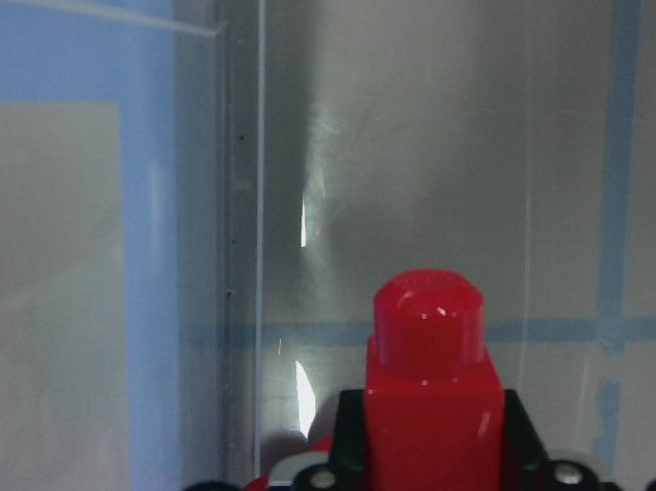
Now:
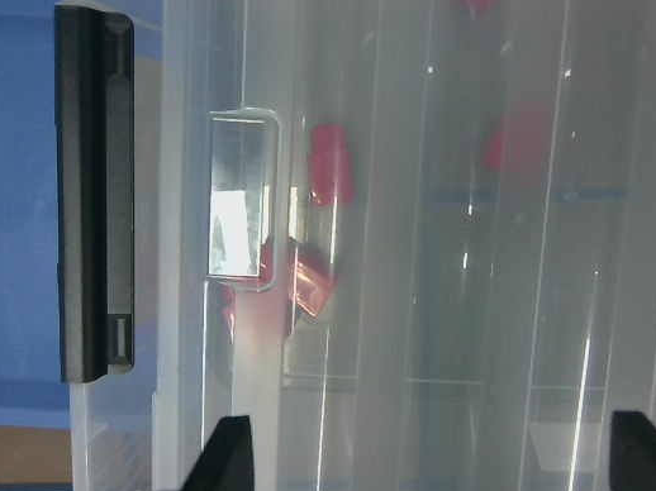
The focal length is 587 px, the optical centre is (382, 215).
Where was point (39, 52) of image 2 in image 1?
out of view
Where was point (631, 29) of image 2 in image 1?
out of view
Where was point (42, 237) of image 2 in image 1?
out of view
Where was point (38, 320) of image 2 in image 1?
out of view
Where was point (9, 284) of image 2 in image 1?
out of view
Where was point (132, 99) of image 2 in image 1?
out of view
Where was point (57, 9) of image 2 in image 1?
out of view
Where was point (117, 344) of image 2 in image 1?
out of view
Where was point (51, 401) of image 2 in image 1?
out of view
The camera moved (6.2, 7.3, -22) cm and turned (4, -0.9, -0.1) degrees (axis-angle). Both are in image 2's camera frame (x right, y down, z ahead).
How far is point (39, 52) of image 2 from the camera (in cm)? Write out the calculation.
In image 1: out of view, so can't triangulate
Estimated depth ≈ 43.0 cm
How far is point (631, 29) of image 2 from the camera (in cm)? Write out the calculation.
In image 1: out of view, so can't triangulate
Estimated depth ≈ 42.0 cm
